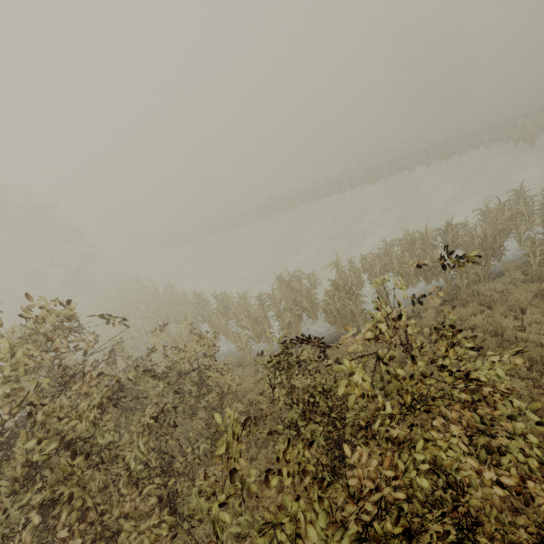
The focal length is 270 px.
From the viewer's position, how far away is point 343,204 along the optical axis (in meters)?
31.0

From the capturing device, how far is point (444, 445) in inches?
103

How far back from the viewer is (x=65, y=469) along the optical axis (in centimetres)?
315

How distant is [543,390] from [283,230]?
26.0 meters

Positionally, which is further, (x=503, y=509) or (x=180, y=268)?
(x=180, y=268)

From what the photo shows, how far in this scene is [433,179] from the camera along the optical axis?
26016mm

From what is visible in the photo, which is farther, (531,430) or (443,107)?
(443,107)

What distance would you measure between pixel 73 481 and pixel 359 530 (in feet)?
11.3

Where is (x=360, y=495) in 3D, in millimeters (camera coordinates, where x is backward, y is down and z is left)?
(-2482, 2036, -811)

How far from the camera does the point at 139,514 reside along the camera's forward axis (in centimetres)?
432

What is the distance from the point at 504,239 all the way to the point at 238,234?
30.7 meters

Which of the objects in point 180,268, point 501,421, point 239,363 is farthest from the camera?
point 180,268

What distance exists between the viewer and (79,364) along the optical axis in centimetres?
607

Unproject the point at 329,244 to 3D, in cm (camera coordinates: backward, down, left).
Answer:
(-2177, -221, -459)

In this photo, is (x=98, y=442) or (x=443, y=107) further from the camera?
(x=443, y=107)

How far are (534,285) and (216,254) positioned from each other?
27969 millimetres

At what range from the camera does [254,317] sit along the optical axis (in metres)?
12.1

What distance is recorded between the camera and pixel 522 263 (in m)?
9.98

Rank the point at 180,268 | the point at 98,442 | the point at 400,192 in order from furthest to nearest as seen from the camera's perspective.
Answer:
1. the point at 180,268
2. the point at 400,192
3. the point at 98,442
